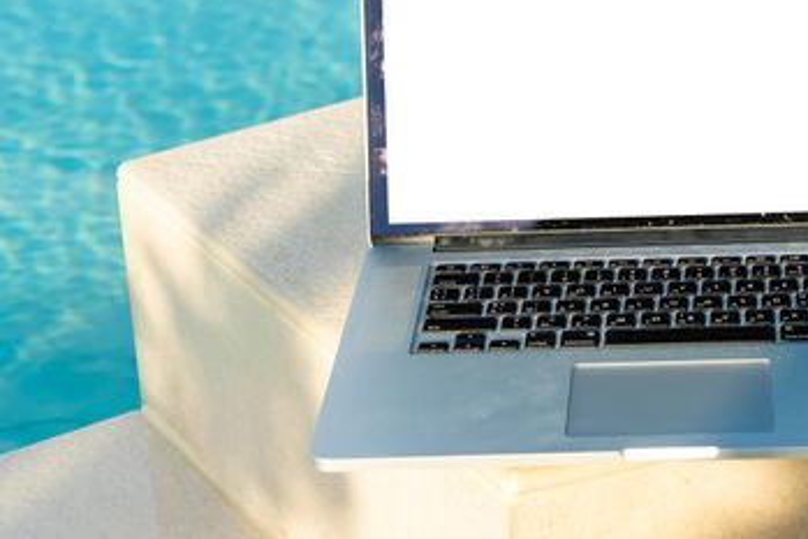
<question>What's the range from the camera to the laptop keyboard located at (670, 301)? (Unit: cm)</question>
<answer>185.6 cm</answer>
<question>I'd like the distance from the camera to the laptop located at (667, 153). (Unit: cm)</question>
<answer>192.3 cm</answer>
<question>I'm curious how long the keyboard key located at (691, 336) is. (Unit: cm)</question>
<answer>9.3 cm</answer>
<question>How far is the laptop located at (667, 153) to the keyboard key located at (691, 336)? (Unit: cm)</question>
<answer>13.7 cm</answer>
